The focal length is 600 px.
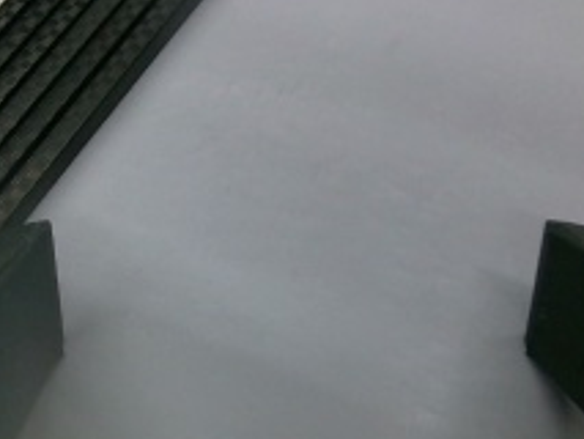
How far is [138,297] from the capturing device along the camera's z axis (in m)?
0.102

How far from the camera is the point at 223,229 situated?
110mm

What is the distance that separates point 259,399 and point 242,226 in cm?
3.1

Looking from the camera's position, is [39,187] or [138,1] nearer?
[39,187]

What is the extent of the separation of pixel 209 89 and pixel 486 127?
5.7 cm

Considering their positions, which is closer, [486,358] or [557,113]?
[486,358]

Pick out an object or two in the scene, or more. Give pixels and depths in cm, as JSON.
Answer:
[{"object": "chopsticks", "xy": [1, 94], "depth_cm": 11.4}]

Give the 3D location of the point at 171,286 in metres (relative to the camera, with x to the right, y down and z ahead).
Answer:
(-0.021, 0.012, 0.103)

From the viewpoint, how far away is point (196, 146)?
4.62 inches

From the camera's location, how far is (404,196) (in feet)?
0.379

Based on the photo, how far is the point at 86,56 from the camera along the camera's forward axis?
120 mm

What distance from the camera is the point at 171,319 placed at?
10.1cm

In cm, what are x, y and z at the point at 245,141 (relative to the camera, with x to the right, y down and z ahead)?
(-1.0, -1.6, 11.9)

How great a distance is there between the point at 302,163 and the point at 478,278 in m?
0.039

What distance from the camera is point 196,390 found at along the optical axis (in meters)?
0.096

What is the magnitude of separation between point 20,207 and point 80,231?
12 millimetres

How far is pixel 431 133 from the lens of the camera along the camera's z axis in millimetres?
123
